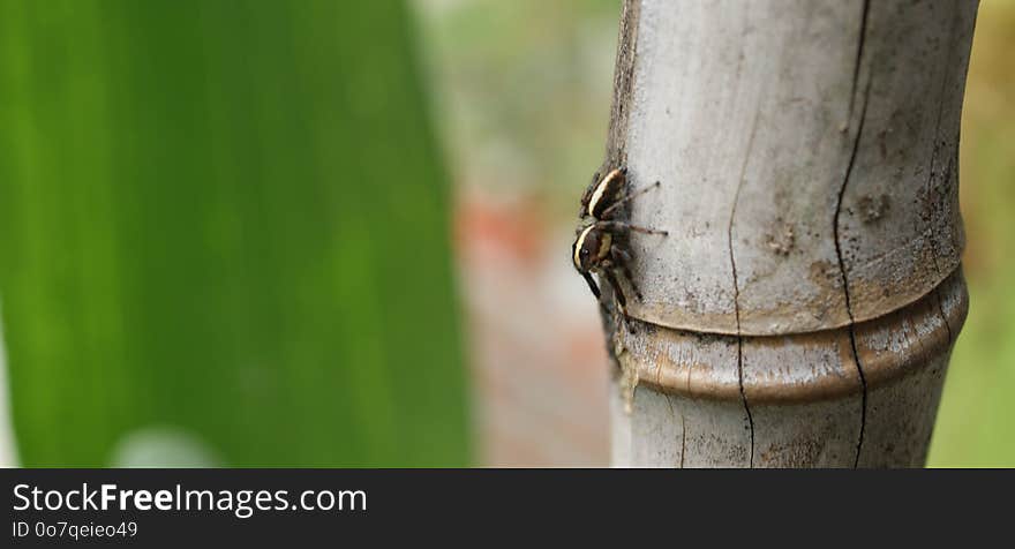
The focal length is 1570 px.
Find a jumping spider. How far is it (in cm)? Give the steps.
Location: (608, 235)
Endpoints: (610, 171), (624, 317)
Apparent size = sqrt((624 - 610)^2 + (317 - 171)^2) = 147 px
True size ≈ 1.2 cm
Distance from the camera = focal length * true size / apparent size = 1570 * 1.2 / 147 = 12.8 cm
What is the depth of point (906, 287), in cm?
12.4
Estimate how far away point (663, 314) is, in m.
0.127
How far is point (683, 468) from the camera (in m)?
0.132
